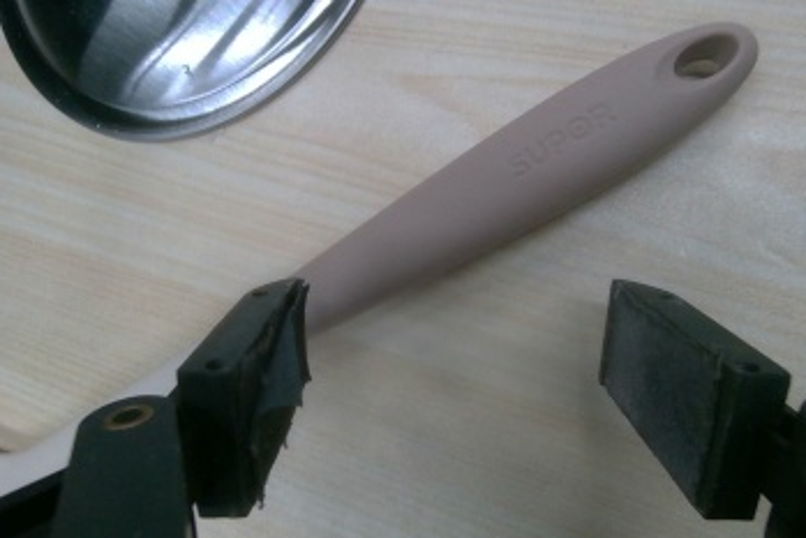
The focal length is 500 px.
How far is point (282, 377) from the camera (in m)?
0.08
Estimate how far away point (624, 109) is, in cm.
11.0
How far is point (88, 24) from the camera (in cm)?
16.1
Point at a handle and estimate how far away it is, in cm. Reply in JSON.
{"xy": [601, 128], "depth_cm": 11.1}
